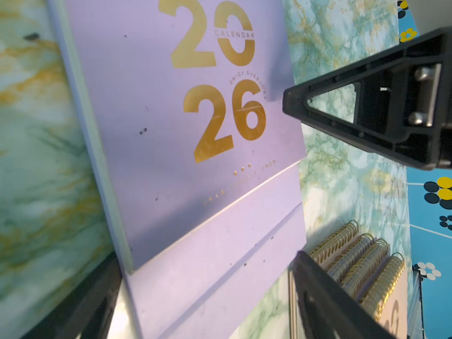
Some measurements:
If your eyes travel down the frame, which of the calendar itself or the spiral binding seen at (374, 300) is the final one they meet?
The spiral binding.
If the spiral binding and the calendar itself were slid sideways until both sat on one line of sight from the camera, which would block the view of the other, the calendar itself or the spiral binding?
The calendar itself.
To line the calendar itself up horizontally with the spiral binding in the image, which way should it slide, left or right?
Right.
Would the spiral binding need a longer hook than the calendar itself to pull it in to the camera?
Yes.
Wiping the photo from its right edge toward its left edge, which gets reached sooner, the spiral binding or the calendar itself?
The spiral binding.
